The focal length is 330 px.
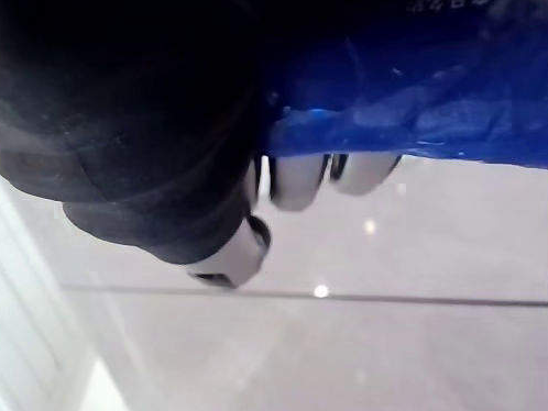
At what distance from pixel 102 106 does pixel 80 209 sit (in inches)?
1.07

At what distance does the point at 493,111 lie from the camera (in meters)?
0.074

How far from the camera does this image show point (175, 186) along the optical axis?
6.7 cm

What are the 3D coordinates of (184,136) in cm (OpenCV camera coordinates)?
(-1.7, -1.3, 6.3)

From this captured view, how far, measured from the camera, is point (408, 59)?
0.074m

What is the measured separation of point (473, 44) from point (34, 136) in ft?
0.292

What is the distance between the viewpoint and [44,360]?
1.521 m

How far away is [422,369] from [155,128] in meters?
0.539

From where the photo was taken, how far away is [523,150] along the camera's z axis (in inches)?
2.96

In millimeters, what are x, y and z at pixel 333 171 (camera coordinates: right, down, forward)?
(19, -11, 109)

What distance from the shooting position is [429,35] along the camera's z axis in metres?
0.072

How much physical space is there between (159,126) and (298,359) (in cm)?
62.2

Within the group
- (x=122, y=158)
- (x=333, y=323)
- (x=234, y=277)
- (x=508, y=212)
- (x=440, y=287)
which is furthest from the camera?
(x=333, y=323)

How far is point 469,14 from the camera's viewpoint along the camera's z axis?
0.070m

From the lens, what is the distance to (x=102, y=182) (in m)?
0.063

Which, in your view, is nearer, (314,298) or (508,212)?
(508,212)

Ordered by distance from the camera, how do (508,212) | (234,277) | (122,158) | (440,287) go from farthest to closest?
(440,287) > (508,212) > (234,277) > (122,158)

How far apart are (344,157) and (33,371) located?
6.373 feet

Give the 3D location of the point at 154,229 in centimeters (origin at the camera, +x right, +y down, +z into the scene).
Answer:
(-2.7, 0.5, 7.3)

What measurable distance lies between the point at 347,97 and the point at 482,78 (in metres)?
0.028

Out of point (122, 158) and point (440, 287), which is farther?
point (440, 287)

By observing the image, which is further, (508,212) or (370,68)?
(508,212)

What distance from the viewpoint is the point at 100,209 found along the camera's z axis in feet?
0.225
